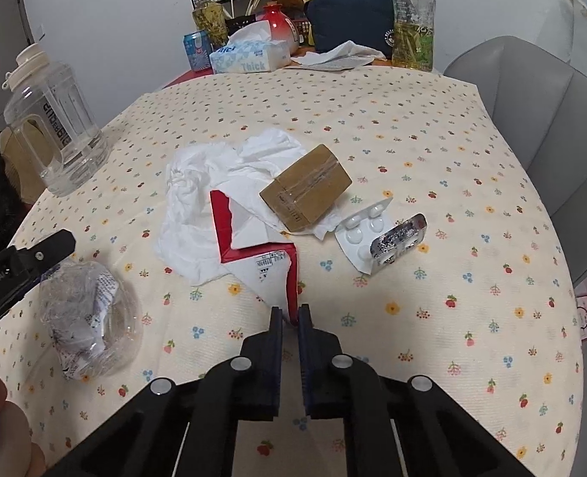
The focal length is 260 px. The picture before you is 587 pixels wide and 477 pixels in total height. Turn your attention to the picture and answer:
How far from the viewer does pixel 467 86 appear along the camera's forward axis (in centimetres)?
33.2

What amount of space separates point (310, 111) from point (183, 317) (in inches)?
10.02

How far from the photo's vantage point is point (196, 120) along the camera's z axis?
0.30 meters

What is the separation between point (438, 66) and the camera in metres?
0.66

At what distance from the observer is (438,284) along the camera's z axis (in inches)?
5.25

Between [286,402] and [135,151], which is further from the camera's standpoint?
[135,151]

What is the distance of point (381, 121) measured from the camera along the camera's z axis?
253mm

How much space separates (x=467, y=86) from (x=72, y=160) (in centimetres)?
63.7

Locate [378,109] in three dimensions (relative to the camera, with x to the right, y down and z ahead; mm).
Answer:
(102, -154, 272)

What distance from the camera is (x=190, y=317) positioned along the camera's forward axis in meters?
0.14

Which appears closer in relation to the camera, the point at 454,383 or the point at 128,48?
the point at 454,383

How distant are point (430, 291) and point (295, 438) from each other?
0.10 m

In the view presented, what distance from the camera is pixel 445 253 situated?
145 mm

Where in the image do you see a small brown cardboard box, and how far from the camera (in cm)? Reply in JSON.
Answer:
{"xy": [306, 186], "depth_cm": 14.3}

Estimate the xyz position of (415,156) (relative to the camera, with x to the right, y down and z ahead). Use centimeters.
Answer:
(11.1, -7.5, 20.9)

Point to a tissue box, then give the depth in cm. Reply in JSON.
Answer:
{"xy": [251, 57], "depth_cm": 38.5}

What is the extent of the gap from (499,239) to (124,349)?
26.4cm

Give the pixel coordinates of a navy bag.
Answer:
[355, 14]

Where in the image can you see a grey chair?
[550,112]

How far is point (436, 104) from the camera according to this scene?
0.934ft

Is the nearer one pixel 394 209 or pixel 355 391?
pixel 355 391

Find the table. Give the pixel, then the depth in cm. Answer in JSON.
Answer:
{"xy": [457, 294], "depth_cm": 12.7}
